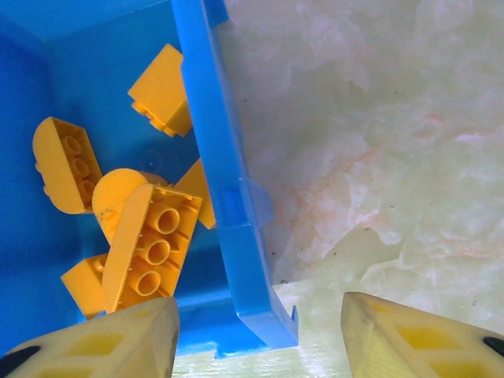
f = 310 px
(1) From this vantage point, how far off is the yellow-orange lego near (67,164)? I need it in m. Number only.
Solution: 0.184
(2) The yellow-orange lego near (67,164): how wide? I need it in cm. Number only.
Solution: 3.5
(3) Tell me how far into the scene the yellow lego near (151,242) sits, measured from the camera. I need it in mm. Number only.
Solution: 148
